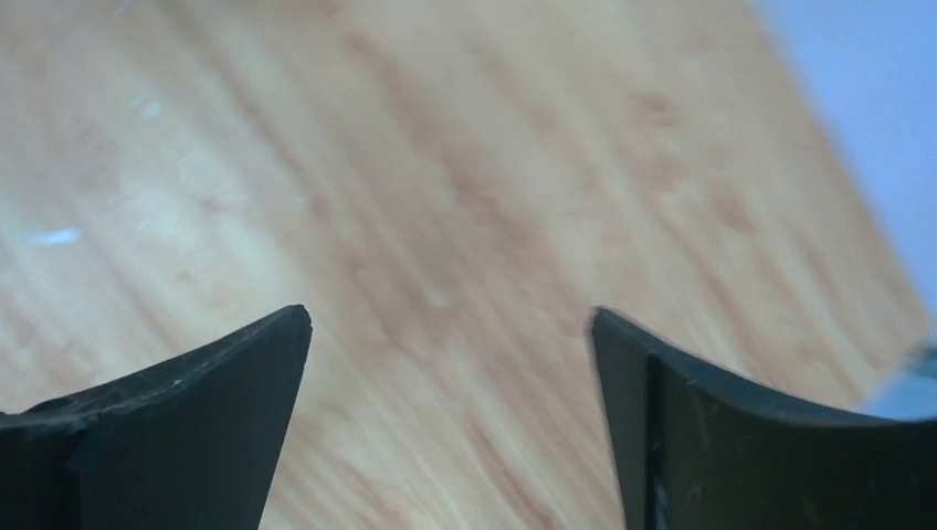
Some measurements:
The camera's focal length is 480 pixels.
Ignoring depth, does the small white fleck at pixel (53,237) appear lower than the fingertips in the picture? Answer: no
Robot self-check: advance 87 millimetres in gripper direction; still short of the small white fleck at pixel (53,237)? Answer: yes
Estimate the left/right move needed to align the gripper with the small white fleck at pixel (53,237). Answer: left: 265 millimetres
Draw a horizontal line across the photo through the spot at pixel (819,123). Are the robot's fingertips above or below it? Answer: below
